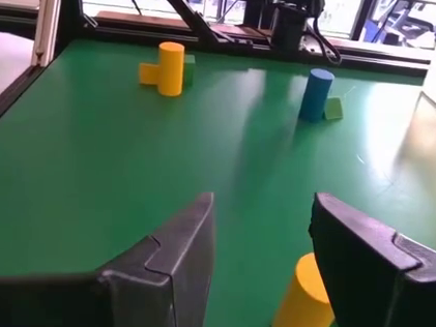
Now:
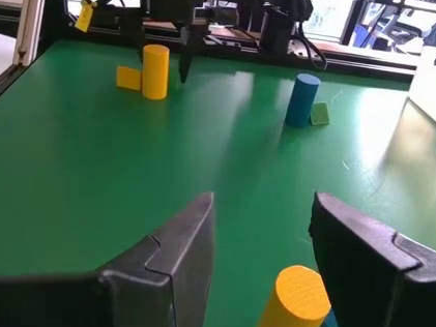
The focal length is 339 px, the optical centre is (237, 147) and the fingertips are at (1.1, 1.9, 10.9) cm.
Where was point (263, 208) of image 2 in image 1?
[278, 202]
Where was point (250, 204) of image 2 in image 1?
[264, 198]
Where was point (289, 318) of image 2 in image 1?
[312, 303]
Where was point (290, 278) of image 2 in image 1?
[311, 265]
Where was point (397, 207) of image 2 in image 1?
[412, 200]
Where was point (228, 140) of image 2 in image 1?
[241, 136]
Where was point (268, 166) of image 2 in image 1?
[283, 160]
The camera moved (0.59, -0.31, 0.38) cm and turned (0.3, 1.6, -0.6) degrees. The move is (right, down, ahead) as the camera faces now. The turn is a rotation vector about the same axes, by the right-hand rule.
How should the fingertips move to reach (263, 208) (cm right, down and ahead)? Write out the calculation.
Match in image 1: (278, 202)
Lens distortion: small
Without the rotation = (278, 202) rotated by (-0.3, -1.6, 0.6) degrees = (268, 204)
Parallax in x = 268 − 263 = 5 px, too small to triangulate
Depth by eye ≈ 29.9 cm
Right of the camera = (x − centre x) × depth ÷ focal length = (263 − 237) × 29.9 ÷ 339 = 2.3 cm
Down from the camera = (y − centre y) × depth ÷ focal length = (208 − 147) × 29.9 ÷ 339 = 5.4 cm
From the fingertips = (right, down, depth) − fingertips = (2.3, 5.4, 29.9) − (1.1, 1.9, 10.9) = (1.2, 3.5, 19.0) cm
Between the fingers? no
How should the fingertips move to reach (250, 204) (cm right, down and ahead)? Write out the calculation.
Match in image 1: (264, 198)
Lens distortion: small
Without the rotation = (264, 198) rotated by (-0.3, -1.6, 0.6) degrees = (254, 200)
Parallax in x = 254 − 250 = 4 px, too small to triangulate
Depth by eye ≈ 30.0 cm
Right of the camera = (x − centre x) × depth ÷ focal length = (250 − 237) × 30.0 ÷ 339 = 1.2 cm
Down from the camera = (y − centre y) × depth ÷ focal length = (204 − 147) × 30.0 ÷ 339 = 5.0 cm
From the fingertips = (right, down, depth) − fingertips = (1.2, 5.0, 30.0) − (1.1, 1.9, 10.9) = (0.1, 3.1, 19.1) cm
Between the fingers? no
